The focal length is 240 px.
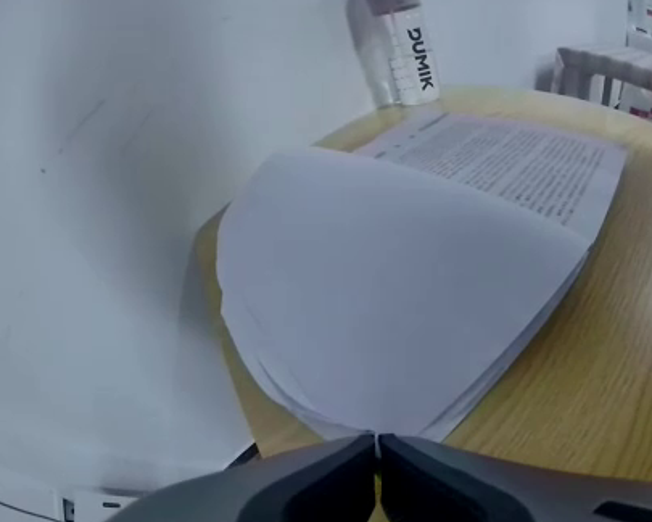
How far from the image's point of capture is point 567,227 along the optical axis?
0.105 meters

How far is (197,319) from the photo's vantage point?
0.488 metres

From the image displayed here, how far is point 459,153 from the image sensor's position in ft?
0.678

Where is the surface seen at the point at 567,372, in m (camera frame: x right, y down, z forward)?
(0.106, 0.045, 0.067)

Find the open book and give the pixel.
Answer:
(408,250)

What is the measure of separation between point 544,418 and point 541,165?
19.2 cm

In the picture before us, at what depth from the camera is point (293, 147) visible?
1.502ft

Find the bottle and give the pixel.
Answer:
(392,24)

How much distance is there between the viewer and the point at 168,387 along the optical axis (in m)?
0.498

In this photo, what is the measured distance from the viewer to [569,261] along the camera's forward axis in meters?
0.093

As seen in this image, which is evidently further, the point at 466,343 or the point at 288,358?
the point at 288,358

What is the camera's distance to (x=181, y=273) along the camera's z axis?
1.461ft

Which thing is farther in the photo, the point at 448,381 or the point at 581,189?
the point at 581,189

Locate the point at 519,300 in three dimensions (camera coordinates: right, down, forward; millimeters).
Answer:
(94, 16, 95)

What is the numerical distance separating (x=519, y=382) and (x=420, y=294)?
0.067m

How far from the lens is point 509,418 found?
0.226 feet

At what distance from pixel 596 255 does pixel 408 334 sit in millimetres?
128

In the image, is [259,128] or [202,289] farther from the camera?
[202,289]

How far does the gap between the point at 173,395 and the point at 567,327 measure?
726 mm
